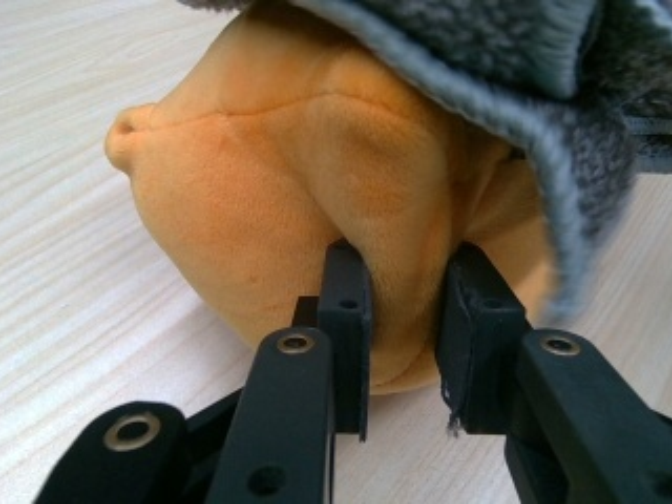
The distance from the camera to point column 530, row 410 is 6.9 centimeters.
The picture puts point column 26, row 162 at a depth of 22.4 centimeters.
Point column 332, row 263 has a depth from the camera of 9.2 centimeters.
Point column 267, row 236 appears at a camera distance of 10.5 centimeters.
